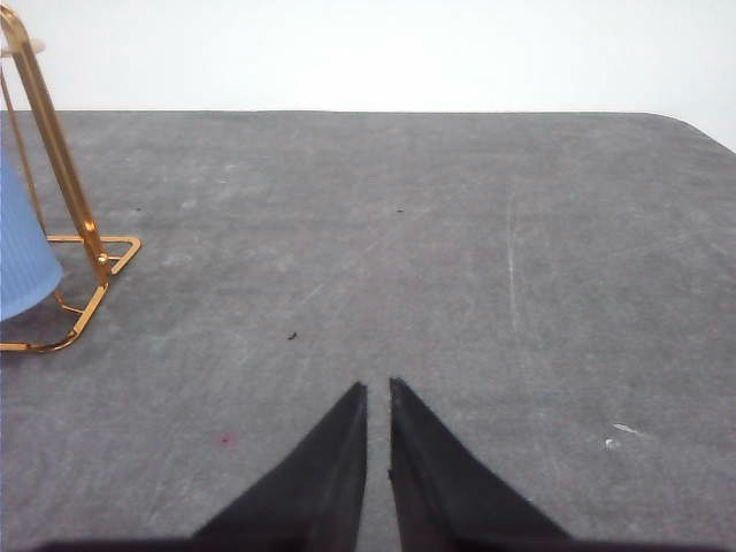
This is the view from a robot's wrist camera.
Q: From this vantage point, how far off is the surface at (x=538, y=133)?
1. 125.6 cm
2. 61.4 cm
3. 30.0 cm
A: 2. 61.4 cm
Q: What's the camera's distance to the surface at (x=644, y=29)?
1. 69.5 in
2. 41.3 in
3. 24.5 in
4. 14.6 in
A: 3. 24.5 in
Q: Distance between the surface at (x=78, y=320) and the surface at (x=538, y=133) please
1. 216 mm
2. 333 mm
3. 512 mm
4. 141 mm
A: 3. 512 mm
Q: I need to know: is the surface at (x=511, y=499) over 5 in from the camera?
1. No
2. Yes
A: 1. No
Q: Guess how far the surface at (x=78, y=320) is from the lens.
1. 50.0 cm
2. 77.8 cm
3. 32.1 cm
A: 3. 32.1 cm
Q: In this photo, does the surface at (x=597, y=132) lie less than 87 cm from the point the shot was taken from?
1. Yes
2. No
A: 1. Yes
